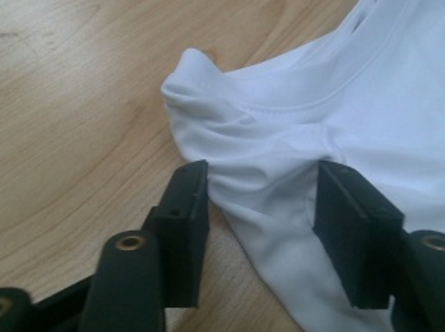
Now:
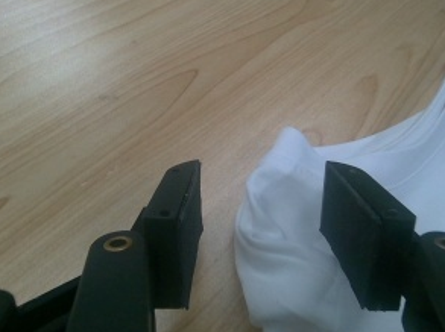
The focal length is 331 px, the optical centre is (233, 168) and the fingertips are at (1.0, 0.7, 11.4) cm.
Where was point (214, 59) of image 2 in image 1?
out of view
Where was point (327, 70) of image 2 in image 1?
out of view
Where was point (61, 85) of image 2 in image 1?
out of view
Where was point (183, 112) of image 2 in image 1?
[79, 43]
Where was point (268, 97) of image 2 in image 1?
[167, 25]
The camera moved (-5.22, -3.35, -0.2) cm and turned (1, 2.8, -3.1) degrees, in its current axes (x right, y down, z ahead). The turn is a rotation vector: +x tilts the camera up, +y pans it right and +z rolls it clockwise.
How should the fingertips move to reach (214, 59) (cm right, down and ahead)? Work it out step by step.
Same point in image 1: out of view, so can't triangulate
Depth: about 16.8 cm
Right of the camera = (x - centre x) * depth / focal length = (214 - 233) * 16.8 / 331 = -1.0 cm
Down from the camera = (y - centre y) * depth / focal length = (59 - 168) * 16.8 / 331 = -5.5 cm
Offset = (right, down, depth) - fingertips = (-1.0, -5.5, 16.8) - (1.0, 0.7, 11.4) = (-2.0, -6.2, 5.4) cm
Between the fingers? no
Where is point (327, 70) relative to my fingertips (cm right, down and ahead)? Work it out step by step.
Same point in image 1: out of view, so can't triangulate
Depth: about 17.0 cm
Right of the camera = (x - centre x) * depth / focal length = (327 - 233) * 17.0 / 331 = 4.8 cm
Down from the camera = (y - centre y) * depth / focal length = (70 - 168) * 17.0 / 331 = -5.0 cm
Offset = (right, down, depth) - fingertips = (4.8, -5.0, 17.0) - (1.0, 0.7, 11.4) = (3.8, -5.7, 5.6) cm
Between the fingers? no
